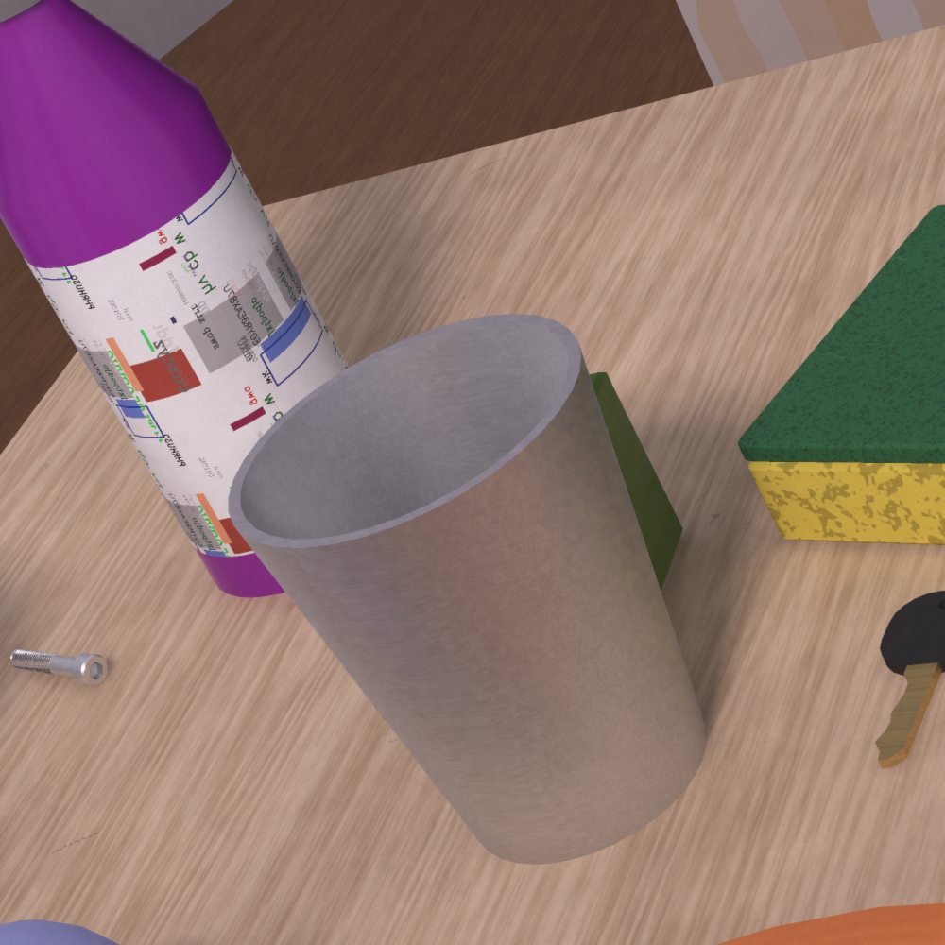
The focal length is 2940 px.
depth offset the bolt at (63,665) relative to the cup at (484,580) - 220 millimetres
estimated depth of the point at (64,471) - 968 millimetres
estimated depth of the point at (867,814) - 631 millimetres
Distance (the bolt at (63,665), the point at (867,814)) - 289 millimetres
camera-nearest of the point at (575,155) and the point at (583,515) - The point at (583,515)
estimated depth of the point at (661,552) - 746 millimetres
